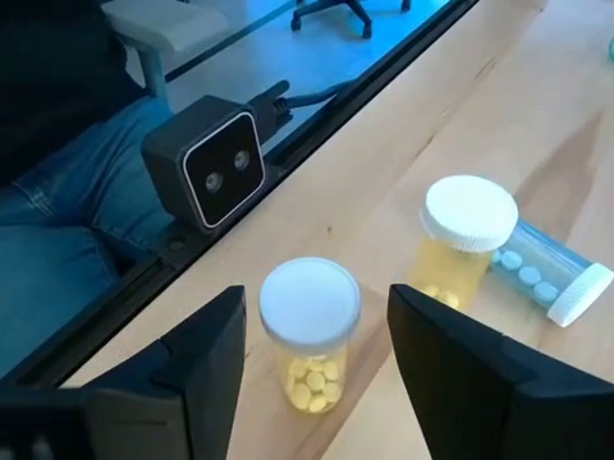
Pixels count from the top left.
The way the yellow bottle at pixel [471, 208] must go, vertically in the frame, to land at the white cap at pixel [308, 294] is down.
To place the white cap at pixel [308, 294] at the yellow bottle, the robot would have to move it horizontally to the right in the image.
